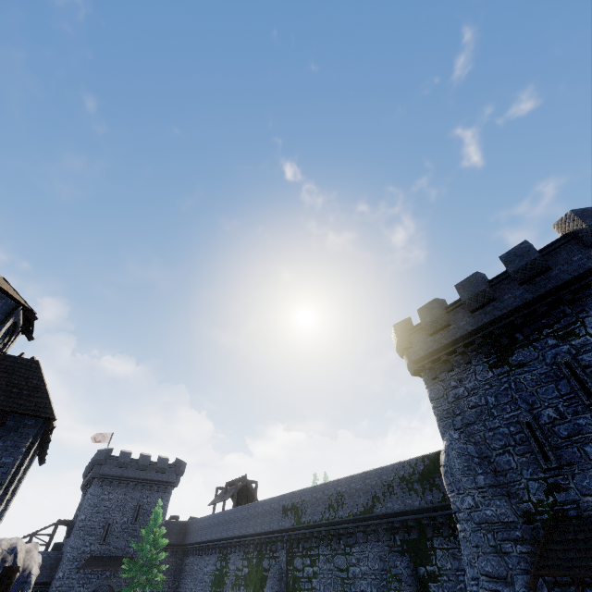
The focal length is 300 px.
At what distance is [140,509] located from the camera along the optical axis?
38219 millimetres

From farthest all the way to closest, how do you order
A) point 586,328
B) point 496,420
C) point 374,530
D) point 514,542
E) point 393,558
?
point 374,530 > point 393,558 > point 496,420 > point 586,328 > point 514,542

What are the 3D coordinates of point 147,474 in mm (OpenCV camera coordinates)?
(-20251, 24414, 40375)

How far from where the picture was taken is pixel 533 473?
37.6ft

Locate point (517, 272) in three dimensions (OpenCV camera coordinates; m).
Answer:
(10.48, -1.12, 14.01)

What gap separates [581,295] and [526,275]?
6.75 ft

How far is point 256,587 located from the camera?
26.1m

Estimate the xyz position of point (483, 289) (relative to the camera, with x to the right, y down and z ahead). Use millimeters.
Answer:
(9522, -353, 15047)

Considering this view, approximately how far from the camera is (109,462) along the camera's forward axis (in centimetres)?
3875

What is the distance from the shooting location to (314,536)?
22.6 metres

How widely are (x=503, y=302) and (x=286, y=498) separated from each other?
24311mm

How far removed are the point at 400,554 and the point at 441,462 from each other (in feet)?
25.8

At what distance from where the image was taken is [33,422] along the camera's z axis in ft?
43.0

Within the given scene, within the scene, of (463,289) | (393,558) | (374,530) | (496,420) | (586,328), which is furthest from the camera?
(374,530)

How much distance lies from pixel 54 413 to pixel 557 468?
20.7 meters

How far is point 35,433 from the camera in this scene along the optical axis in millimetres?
13328

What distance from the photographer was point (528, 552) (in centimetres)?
1055

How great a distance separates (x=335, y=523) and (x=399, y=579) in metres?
6.07

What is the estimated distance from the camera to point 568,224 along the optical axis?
43.4 feet

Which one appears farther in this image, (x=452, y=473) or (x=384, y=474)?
(x=384, y=474)

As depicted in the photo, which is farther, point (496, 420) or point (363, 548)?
point (363, 548)

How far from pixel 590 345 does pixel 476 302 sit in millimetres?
4556

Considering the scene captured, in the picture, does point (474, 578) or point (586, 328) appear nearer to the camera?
point (474, 578)
